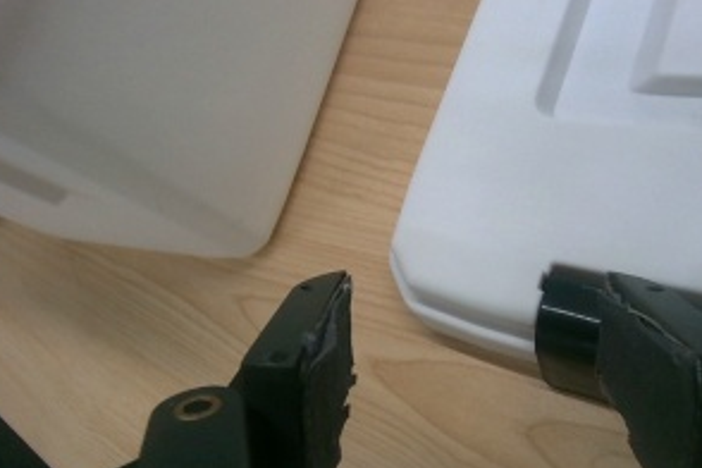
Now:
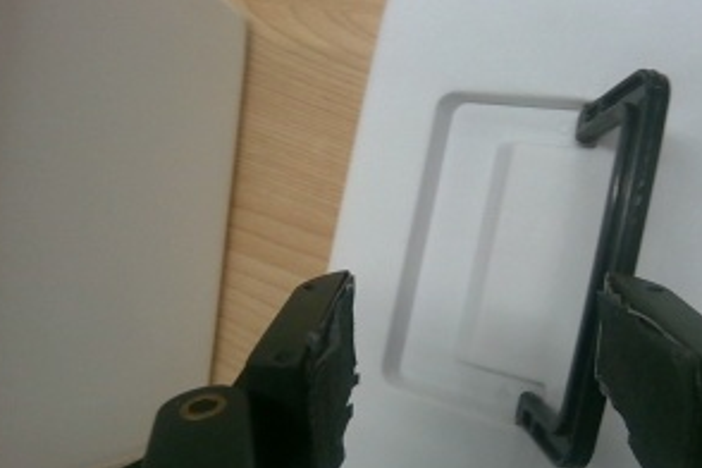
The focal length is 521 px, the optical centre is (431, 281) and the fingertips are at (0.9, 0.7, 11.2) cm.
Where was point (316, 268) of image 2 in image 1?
[438, 77]
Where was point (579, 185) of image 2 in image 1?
out of view
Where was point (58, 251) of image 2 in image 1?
out of view
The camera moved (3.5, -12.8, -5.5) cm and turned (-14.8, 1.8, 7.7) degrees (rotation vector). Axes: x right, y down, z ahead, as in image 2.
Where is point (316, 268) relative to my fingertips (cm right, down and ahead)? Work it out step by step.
In image 1: (438, 77)
Lens distortion: small
Corrected for the turn = (438, 77) rotated by (14.8, -1.8, -7.7) degrees = (380, -98)
Parallax in y = -98 - 268 = -366 px
Pixels from centre = -98 - 281 = -379 px
Depth = (focal length · move down - pixels from centre · move ahead) / parallax = (521 · (-12.8) - (-379) · (-5.5)) / (-366) = (-6668.8 - 2084.5) / (-366) = -8753.3 / (-366) = 23.9 cm
Right of the camera = (x - centre x) · depth / focal length = (316 - 431) · 23.9 / 521 = -5.3 cm
Down from the camera = (y - centre y) · depth / focal length = (268 - 281) · 23.9 / 521 = -0.6 cm
Offset = (right, down, depth) - fingertips = (-5.3, -0.6, 23.9) - (0.9, 0.7, 11.2) = (-6.2, -1.3, 12.7) cm
Is that point where the fingertips would close? no
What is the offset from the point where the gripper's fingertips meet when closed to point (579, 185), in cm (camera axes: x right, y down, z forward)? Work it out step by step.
In image 1: out of view, so can't triangulate
Depth ≈ 17.1 cm
Right of the camera = (x - centre x) · depth / focal length = (579 - 431) · 17.1 / 521 = 4.9 cm
Down from the camera = (y - centre y) · depth / focal length = (185 - 281) · 17.1 / 521 = -3.2 cm
Offset = (right, down, depth) - fingertips = (4.9, -3.2, 17.1) - (0.9, 0.7, 11.2) = (4.0, -3.9, 5.9) cm
Is that point where the fingertips would close? no
